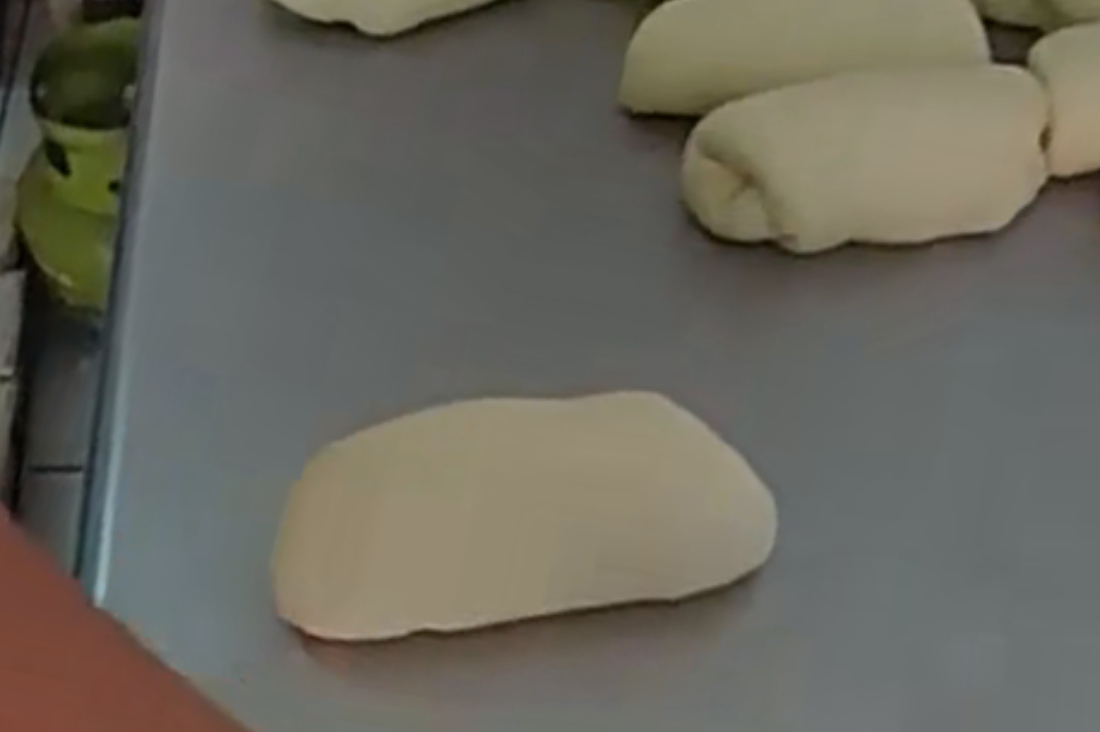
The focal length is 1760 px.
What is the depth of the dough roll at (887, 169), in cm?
56.6
